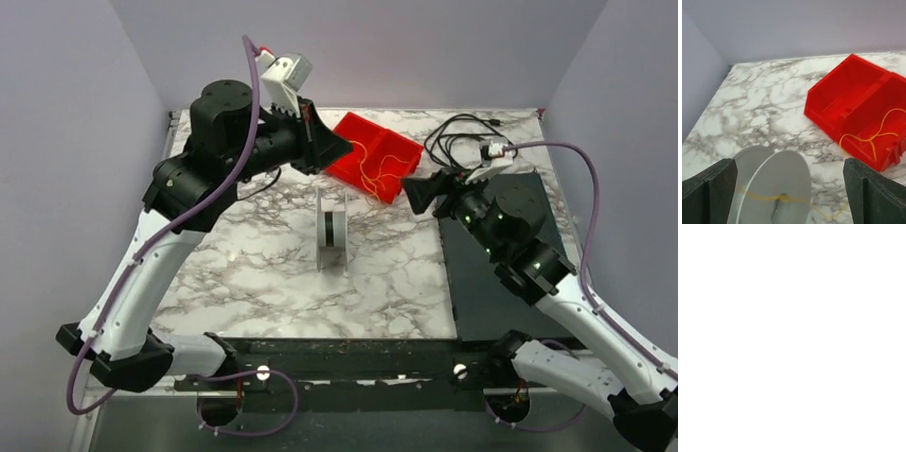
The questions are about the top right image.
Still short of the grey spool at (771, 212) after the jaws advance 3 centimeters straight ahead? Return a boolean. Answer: True
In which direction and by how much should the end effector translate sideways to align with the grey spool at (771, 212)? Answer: 3.6 centimeters to the left.
